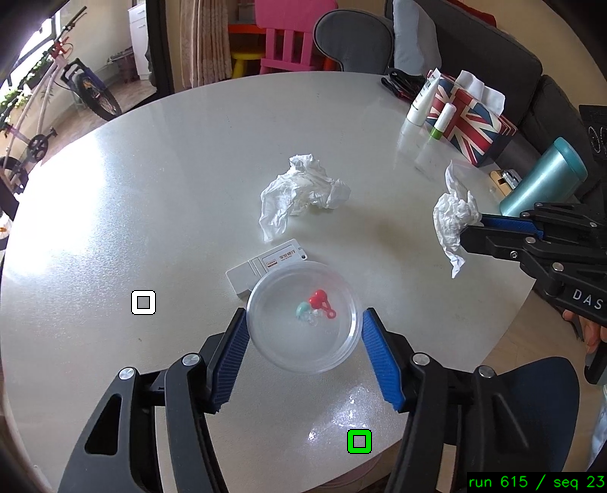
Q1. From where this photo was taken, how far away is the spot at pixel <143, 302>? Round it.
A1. Depth: 14 centimeters.

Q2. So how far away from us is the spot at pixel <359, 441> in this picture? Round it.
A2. Depth: 12 centimeters.

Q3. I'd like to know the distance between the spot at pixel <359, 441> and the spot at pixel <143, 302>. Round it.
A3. About 19 centimeters.

